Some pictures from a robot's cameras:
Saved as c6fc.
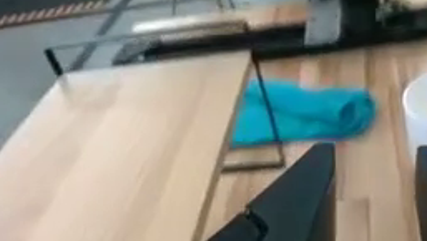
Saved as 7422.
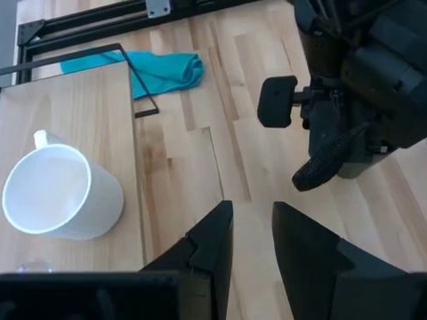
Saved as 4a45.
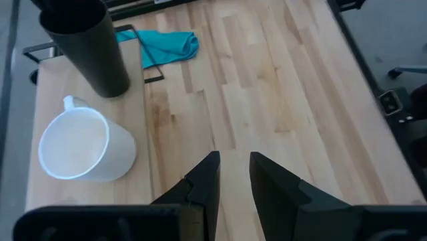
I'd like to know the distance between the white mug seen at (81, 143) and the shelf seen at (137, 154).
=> 78 millimetres.
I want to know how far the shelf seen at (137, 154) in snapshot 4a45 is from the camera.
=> 334 millimetres.
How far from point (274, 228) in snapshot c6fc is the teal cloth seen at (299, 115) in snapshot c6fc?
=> 571 millimetres.
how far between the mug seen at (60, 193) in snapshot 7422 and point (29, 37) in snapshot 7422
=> 524 millimetres.
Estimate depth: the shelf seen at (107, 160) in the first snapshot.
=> 439 millimetres.
